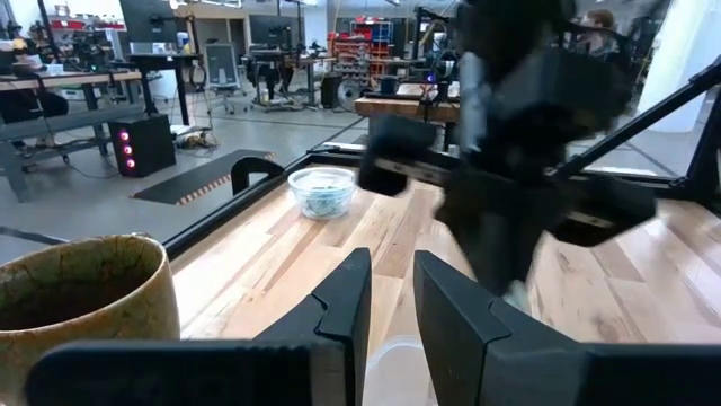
- jaw tips to the brown mug forward along the tool axis: 118 millimetres.
- alignment offset from the gripper's centerline to the brown mug: 203 millimetres to the left, then 86 millimetres down.
